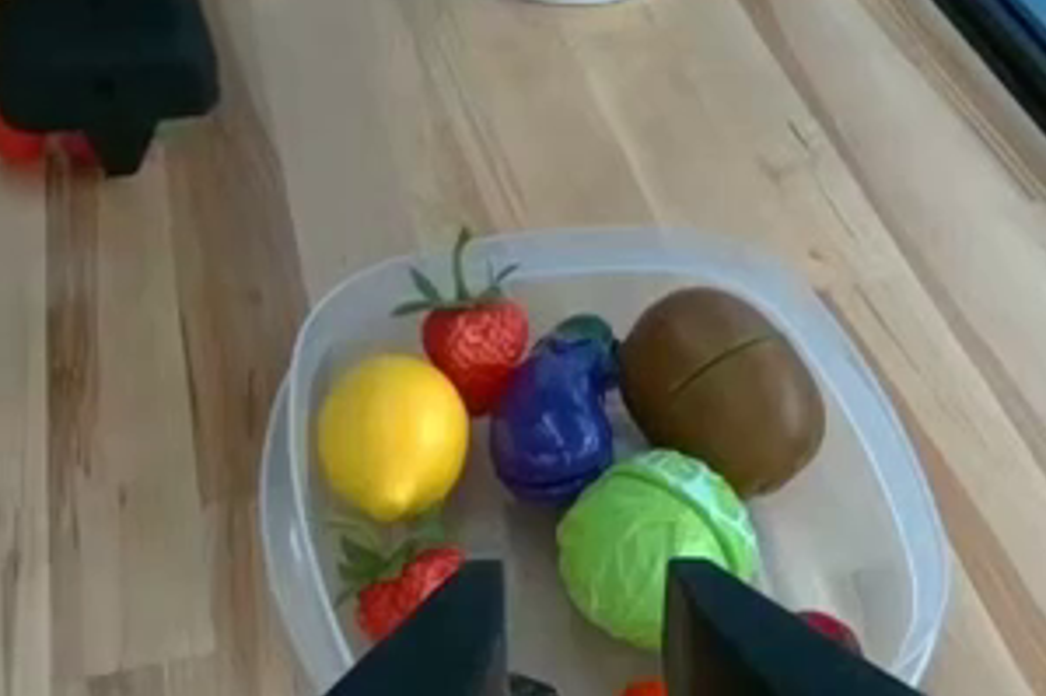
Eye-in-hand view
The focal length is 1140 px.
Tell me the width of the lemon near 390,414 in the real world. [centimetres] ~4.1 cm
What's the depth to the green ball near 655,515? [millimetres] ~295 mm
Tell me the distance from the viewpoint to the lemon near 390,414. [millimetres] ~313 mm
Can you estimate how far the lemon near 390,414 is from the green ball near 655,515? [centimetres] ~7.7 cm
